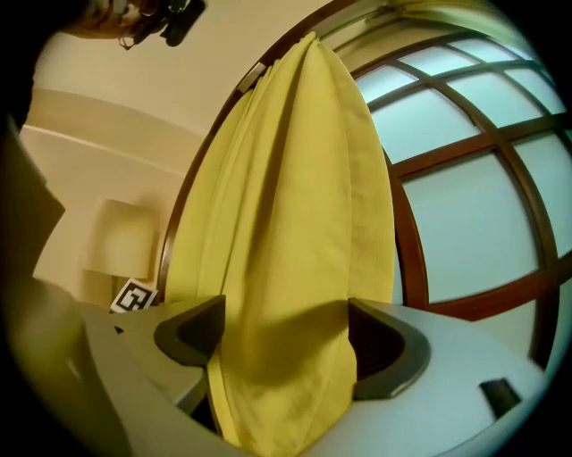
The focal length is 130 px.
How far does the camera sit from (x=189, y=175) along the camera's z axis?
0.608 m

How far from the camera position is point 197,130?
1233 millimetres

